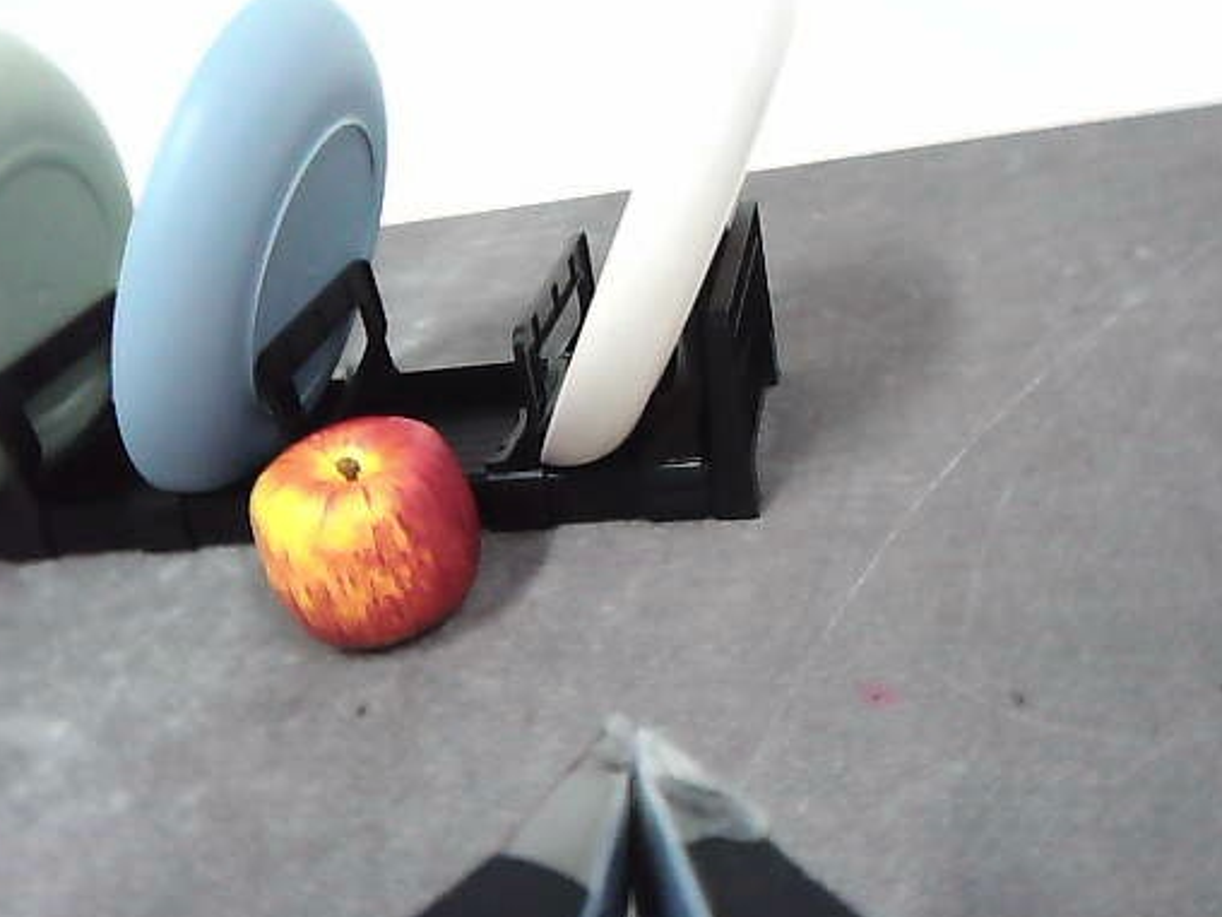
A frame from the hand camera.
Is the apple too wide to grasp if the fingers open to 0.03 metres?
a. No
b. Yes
b
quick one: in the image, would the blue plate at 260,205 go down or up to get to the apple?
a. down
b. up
a
